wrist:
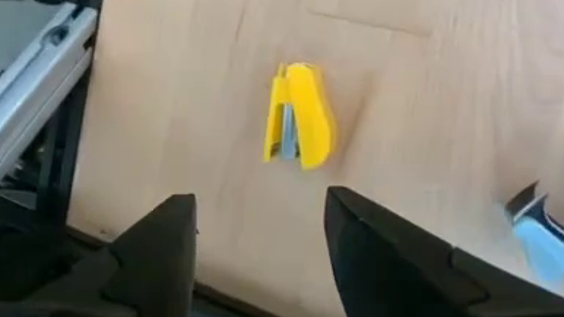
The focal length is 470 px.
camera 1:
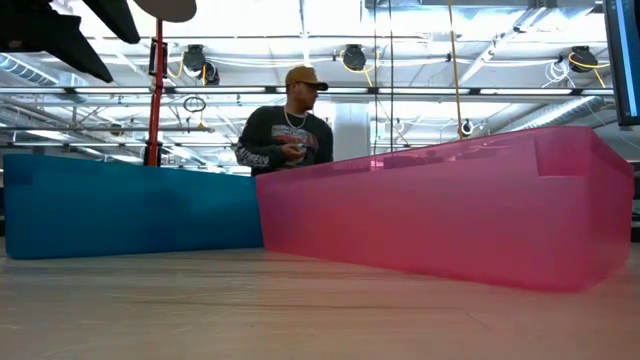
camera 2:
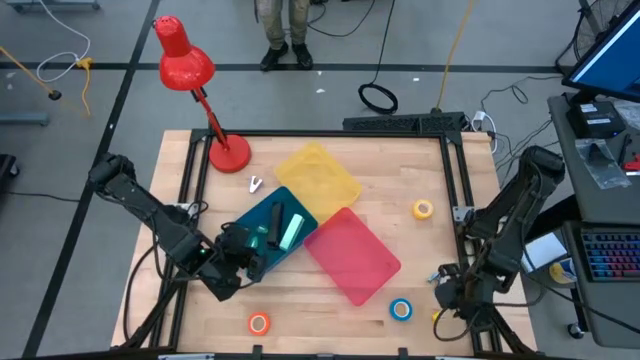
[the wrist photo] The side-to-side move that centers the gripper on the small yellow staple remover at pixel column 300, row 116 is 2.1 centimeters to the right.
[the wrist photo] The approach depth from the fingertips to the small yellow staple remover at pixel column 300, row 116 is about 7.0 centimeters.
